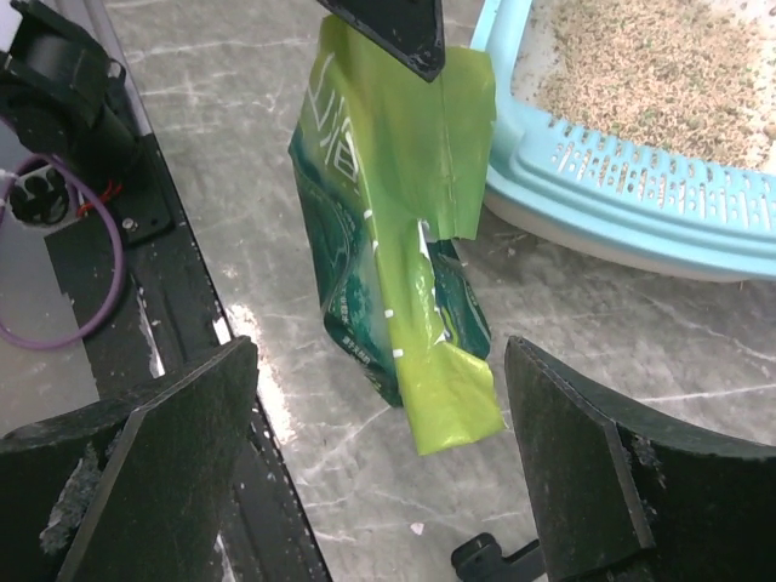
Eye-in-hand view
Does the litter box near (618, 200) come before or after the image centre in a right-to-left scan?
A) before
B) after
A
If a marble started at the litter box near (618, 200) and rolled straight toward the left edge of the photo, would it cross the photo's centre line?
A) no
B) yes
B
